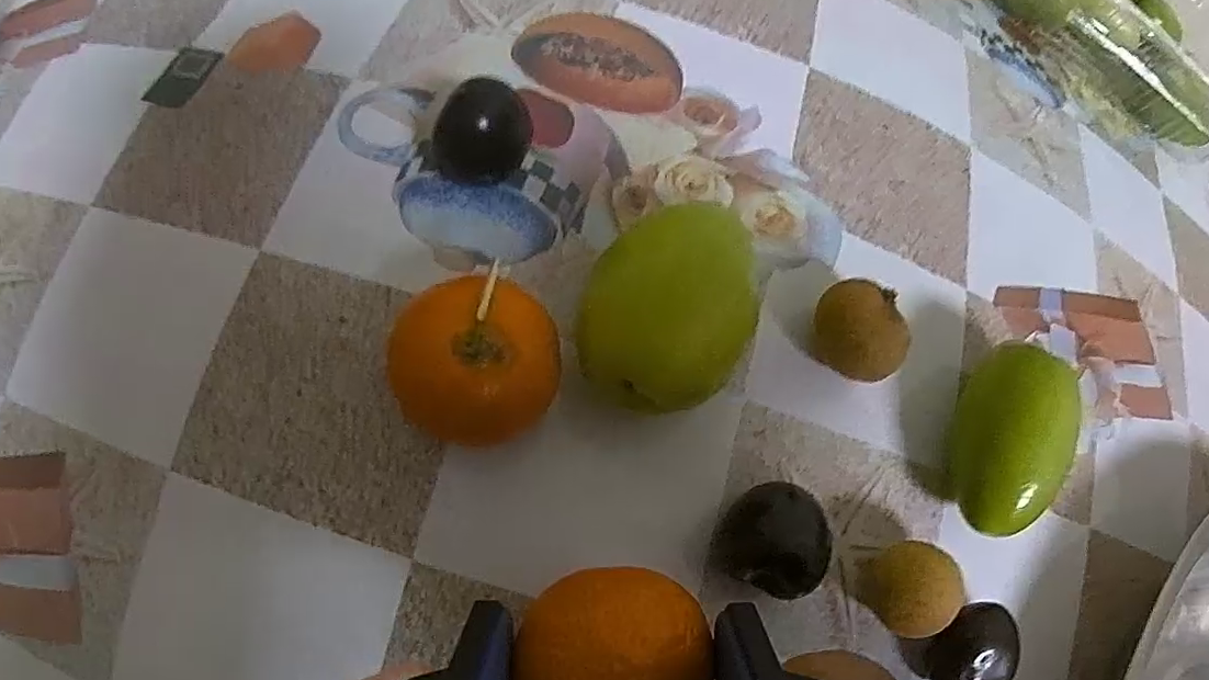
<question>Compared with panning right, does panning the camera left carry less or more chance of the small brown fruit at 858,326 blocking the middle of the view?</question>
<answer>less</answer>
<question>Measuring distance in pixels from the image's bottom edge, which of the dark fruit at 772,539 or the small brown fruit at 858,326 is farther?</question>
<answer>the small brown fruit</answer>
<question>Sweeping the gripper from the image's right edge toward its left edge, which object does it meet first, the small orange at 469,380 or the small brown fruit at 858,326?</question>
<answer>the small brown fruit</answer>
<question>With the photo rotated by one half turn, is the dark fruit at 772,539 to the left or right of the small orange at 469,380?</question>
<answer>left</answer>
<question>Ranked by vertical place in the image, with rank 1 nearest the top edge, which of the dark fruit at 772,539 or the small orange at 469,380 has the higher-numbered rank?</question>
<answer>the dark fruit</answer>
